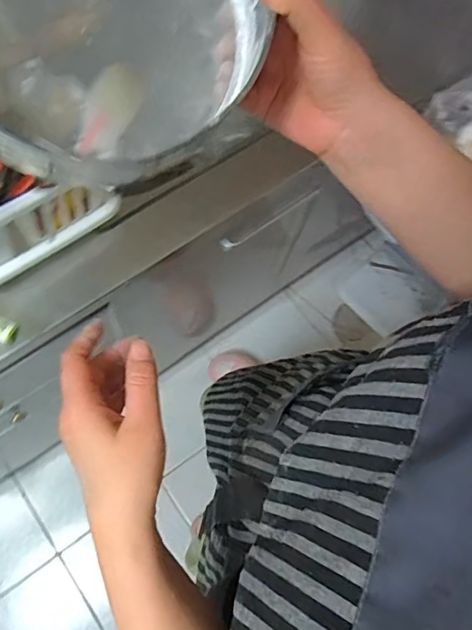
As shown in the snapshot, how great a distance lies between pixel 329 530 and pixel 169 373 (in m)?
1.14

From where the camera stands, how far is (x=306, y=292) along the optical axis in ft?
5.15

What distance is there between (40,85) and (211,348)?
97.1 cm

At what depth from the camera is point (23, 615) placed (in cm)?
119.3

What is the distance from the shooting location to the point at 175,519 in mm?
1302

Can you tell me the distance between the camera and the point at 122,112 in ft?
1.57

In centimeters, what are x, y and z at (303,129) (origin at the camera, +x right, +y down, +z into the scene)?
(4.2, -12.3, 35.6)

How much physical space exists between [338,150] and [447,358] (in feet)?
0.57

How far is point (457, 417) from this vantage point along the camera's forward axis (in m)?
0.23

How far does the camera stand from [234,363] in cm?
141.6

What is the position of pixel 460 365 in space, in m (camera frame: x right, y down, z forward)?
(0.101, 0.024, 0.248)

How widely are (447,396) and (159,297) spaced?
1.23 metres

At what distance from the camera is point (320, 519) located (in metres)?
0.27

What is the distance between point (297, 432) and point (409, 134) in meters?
0.23

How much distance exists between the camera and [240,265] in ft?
5.00

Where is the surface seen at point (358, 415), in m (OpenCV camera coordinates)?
(0.065, 0.056, 0.289)

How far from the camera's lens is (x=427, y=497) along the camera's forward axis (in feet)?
0.75
